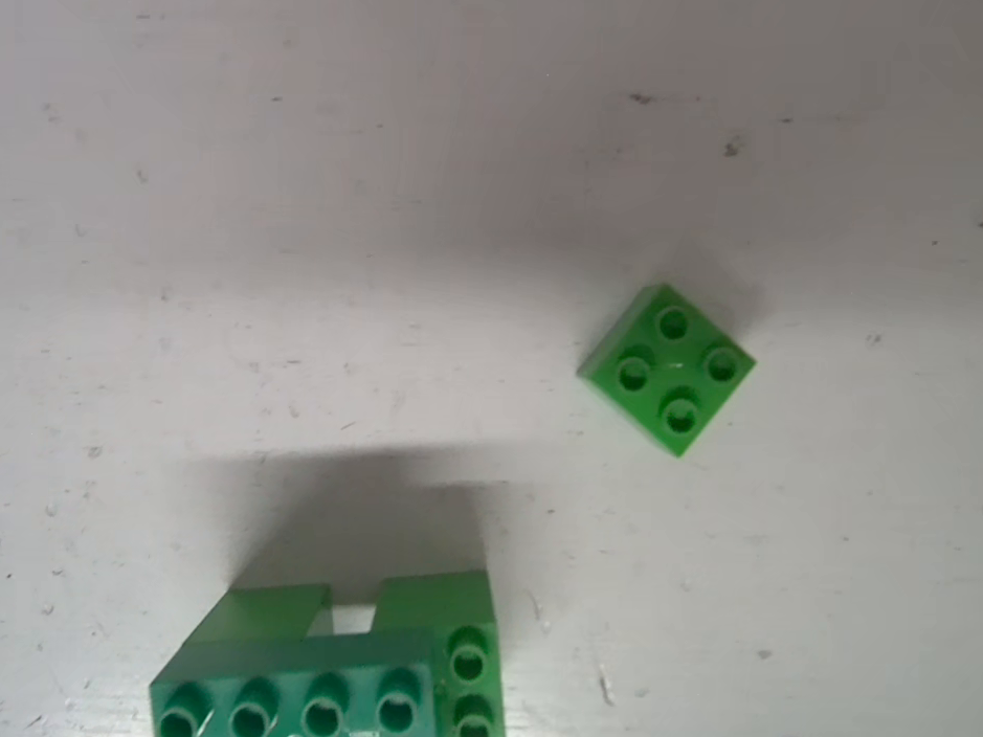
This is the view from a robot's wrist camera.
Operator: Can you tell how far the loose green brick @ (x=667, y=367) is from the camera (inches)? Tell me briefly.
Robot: Measured from the camera, the loose green brick @ (x=667, y=367) is 7.4 inches away.
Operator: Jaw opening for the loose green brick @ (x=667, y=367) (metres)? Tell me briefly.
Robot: To grasp the loose green brick @ (x=667, y=367), the gripper must open about 0.035 metres.
